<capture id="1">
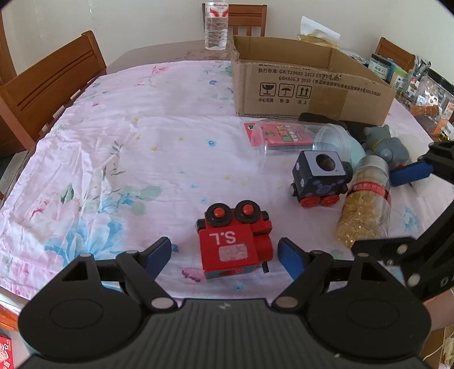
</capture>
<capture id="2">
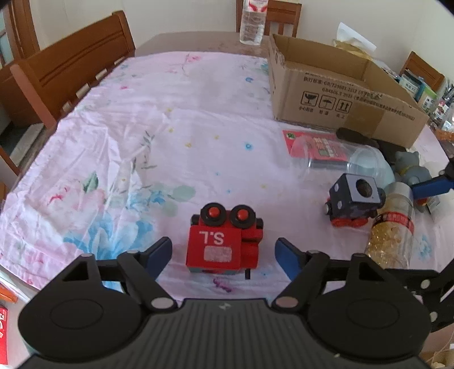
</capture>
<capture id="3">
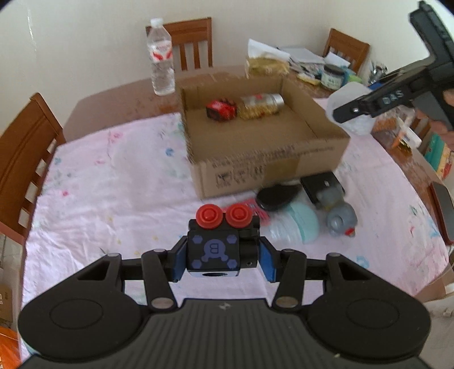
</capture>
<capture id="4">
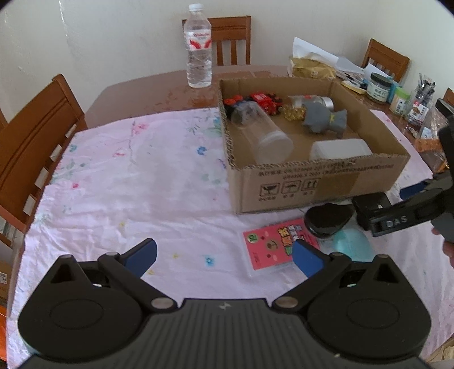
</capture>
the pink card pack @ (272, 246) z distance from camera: 211 millimetres.
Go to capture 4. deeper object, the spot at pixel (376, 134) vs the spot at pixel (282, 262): The spot at pixel (376, 134).
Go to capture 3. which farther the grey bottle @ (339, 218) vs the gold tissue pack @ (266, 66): The gold tissue pack.
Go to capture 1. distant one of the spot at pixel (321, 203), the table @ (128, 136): The table @ (128, 136).
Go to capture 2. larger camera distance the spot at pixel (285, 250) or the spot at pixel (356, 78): The spot at pixel (356, 78).
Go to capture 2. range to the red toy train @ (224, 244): 132 millimetres.
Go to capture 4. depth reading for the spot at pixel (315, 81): 358 millimetres.
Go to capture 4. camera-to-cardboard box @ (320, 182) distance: 215 millimetres.
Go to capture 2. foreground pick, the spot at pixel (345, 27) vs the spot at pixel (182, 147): The spot at pixel (182, 147).
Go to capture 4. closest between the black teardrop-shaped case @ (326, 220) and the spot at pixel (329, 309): The spot at pixel (329, 309).
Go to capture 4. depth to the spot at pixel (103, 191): 273 millimetres.
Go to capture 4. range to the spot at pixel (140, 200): 262 millimetres.
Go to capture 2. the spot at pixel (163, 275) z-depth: 145 millimetres.
